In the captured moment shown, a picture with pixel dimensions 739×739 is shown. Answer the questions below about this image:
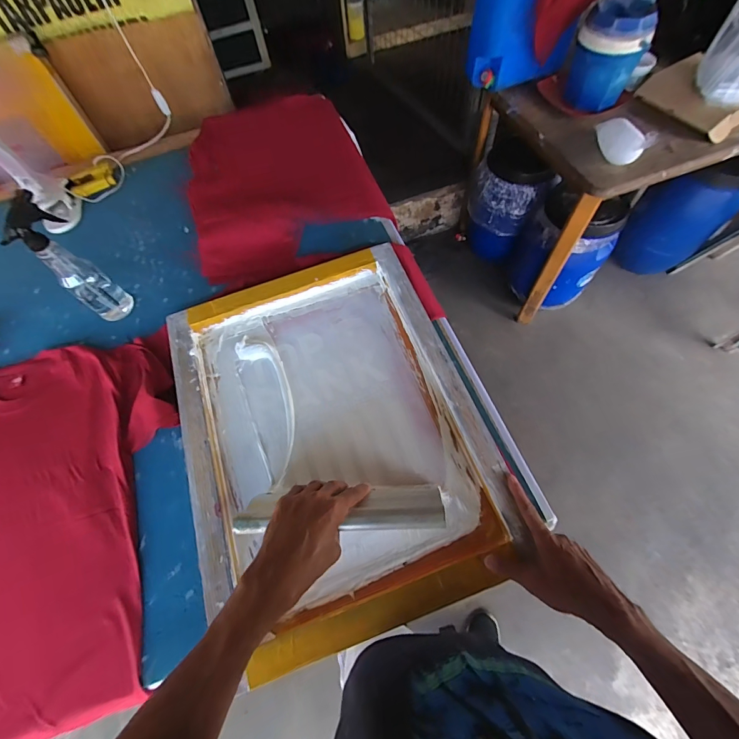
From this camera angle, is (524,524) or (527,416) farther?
(527,416)

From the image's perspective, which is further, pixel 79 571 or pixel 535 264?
pixel 535 264

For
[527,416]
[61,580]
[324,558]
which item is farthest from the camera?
[527,416]

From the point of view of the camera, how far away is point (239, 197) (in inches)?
30.97

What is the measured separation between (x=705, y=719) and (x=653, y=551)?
1229 millimetres

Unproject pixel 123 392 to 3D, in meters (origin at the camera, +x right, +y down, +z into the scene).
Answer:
(-0.447, 0.041, 0.659)

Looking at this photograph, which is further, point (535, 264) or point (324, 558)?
point (535, 264)

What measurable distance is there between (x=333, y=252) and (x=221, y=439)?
1.443 ft

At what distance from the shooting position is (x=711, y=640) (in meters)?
1.197

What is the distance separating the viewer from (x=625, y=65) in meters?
1.051

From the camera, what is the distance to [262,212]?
30.79 inches

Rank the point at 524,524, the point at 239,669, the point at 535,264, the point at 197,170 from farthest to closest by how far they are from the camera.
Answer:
the point at 535,264, the point at 197,170, the point at 524,524, the point at 239,669

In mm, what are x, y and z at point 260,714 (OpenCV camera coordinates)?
(-356, 1126, 1183)

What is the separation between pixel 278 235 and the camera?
773 millimetres

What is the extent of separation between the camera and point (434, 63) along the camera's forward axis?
5.724 ft

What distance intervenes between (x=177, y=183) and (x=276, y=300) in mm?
487

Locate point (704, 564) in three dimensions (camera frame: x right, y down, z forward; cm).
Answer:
(118.8, 69.1, 128.6)

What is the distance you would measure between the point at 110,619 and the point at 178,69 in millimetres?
1299

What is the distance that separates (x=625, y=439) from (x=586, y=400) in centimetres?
20.9

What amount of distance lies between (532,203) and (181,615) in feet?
5.455

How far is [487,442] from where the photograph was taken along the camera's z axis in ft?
1.813

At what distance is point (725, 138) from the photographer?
3.452ft

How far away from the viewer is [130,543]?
55.5 cm
